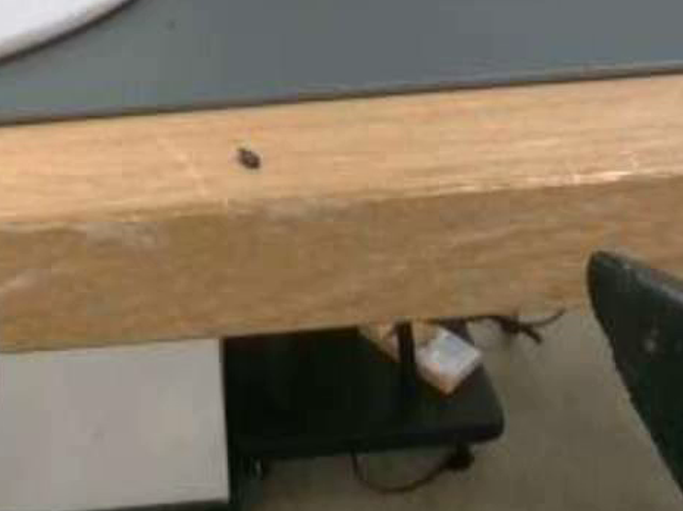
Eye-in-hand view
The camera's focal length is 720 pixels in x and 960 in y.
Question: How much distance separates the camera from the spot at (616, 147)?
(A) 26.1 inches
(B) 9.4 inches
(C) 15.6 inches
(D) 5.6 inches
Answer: D

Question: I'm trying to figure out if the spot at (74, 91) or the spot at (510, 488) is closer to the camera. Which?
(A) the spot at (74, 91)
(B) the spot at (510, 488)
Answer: A

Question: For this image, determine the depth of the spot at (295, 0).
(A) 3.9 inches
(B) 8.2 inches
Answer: B

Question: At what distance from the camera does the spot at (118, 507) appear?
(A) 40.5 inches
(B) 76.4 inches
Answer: A

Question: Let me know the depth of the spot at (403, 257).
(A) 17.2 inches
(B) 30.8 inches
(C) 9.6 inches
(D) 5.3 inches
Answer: D

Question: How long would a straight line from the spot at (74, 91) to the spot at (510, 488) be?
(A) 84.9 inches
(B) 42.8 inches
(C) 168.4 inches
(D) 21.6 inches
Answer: B

